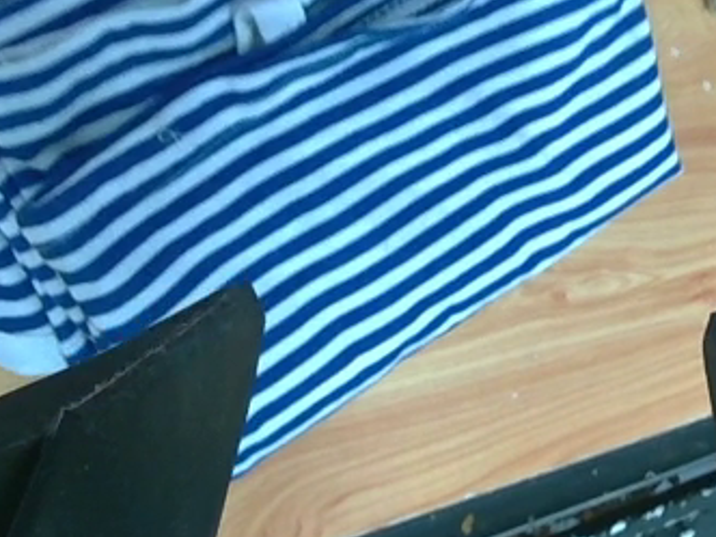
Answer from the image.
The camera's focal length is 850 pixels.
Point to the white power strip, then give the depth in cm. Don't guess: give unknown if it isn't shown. unknown
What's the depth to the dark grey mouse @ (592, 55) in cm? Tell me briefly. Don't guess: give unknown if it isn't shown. unknown
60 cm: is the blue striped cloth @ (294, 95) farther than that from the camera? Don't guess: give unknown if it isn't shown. No
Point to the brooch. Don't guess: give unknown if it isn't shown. unknown
